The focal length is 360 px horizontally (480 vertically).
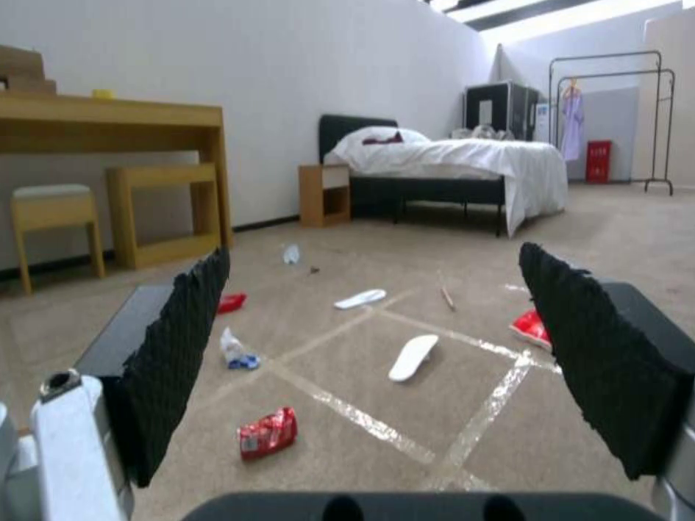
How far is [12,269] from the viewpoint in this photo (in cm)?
210.3

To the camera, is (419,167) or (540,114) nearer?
(419,167)

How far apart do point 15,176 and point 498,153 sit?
3104 millimetres

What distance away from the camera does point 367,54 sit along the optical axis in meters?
4.30

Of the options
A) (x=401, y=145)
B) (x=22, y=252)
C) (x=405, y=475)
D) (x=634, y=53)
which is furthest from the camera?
(x=634, y=53)

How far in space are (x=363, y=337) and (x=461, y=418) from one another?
0.48 m

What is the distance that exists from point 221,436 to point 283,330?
1.730 feet

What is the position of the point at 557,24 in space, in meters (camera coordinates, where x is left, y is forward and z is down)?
(-3.653, 6.146, -3.079)

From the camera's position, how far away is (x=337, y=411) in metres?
0.92

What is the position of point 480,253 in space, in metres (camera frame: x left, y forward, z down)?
(-0.847, 2.266, -0.032)

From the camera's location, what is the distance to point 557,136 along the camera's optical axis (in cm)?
486.6

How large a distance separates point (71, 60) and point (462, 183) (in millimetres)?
2790

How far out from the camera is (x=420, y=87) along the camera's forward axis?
5159 mm

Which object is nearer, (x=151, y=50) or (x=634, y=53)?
(x=151, y=50)

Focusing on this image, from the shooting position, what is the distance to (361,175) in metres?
3.48

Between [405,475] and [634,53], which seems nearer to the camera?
[405,475]

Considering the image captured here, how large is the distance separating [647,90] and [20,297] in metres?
6.99

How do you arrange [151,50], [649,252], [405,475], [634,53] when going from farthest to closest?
[634,53] → [151,50] → [649,252] → [405,475]

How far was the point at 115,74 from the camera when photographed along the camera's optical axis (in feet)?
8.05

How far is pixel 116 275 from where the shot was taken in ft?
6.92

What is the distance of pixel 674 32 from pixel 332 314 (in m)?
5.96

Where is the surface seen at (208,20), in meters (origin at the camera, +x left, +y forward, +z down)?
(1.133, 2.895, -1.468)

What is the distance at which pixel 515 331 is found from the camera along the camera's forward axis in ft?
4.08
